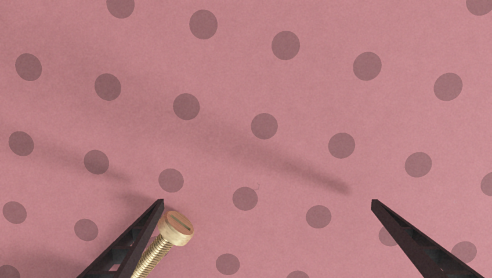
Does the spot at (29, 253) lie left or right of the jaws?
Left
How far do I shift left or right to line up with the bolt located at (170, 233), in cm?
Left: 3.9 cm
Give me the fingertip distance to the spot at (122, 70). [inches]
3.2 in
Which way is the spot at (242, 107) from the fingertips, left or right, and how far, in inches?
Left: 0.4 in
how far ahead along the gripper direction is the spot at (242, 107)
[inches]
0.4 in
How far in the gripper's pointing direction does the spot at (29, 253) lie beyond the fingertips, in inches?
0.4 in
